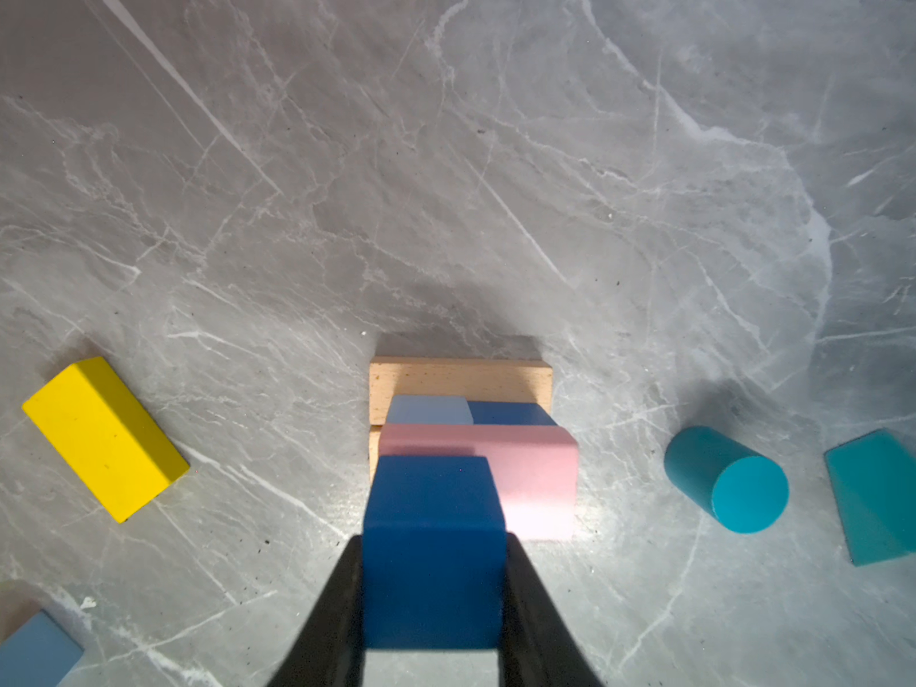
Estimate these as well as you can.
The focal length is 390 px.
Q1. How should the jaws travel relative to themselves to get to the pink slab in centimetres?
A1. right 3.1, then up 0.2, then forward 2.3

Q2. Could you estimate how far the dark blue cube is from the fingertips of the gripper in centimetres? Just the number.
A2. 1.7

